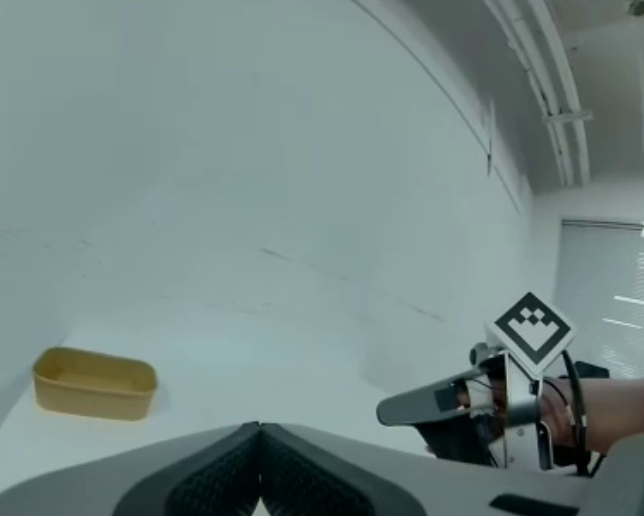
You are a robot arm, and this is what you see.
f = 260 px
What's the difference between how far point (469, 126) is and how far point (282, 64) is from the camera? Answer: Around 0.825 m.
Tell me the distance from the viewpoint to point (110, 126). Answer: Around 0.439 m.
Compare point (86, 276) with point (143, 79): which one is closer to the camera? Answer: Point (86, 276).
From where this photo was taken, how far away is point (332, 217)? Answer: Around 0.822 m.
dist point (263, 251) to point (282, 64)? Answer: Around 0.580 m.
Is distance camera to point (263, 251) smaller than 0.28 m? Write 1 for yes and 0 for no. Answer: 0
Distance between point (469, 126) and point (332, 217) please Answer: Around 1.353 m.
